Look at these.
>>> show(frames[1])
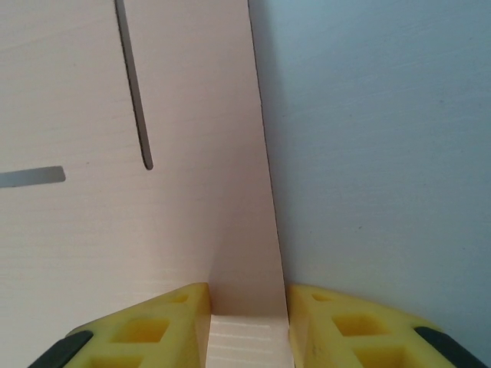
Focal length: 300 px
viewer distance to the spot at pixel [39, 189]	11.0 cm
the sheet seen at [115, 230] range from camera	9.9 cm
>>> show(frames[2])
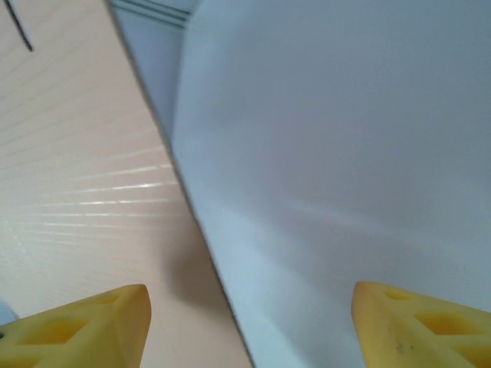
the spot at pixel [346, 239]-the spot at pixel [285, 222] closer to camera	the spot at pixel [346, 239]
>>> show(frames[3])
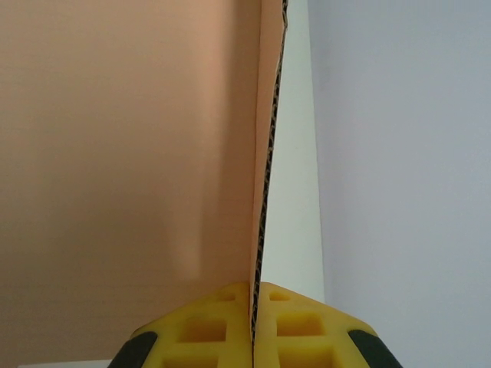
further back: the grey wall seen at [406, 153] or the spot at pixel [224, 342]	the grey wall seen at [406, 153]
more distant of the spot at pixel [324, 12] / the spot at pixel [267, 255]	the spot at pixel [324, 12]
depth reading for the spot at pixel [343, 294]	48.5 cm
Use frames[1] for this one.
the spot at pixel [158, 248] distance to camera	9.3 cm
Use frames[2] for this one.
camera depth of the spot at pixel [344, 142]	19.8 cm
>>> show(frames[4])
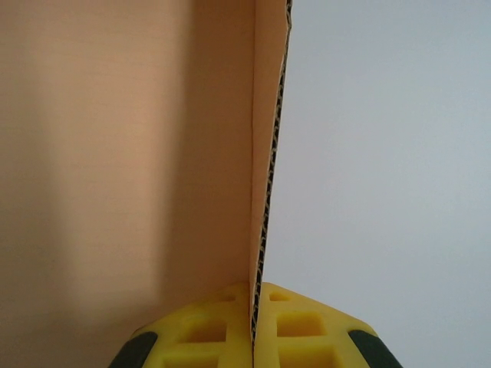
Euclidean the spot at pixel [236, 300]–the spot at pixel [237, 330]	1.3 cm
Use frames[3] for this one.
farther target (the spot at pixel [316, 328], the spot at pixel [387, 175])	the spot at pixel [387, 175]
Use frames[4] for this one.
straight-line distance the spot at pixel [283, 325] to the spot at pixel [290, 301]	0.7 cm
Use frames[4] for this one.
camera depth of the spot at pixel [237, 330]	6.5 cm
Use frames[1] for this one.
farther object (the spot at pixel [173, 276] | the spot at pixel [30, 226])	the spot at pixel [30, 226]
